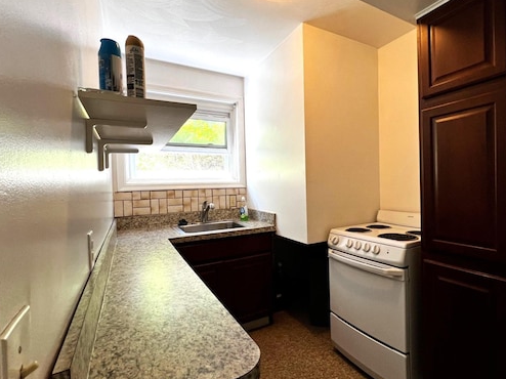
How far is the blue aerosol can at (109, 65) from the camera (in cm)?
81.6
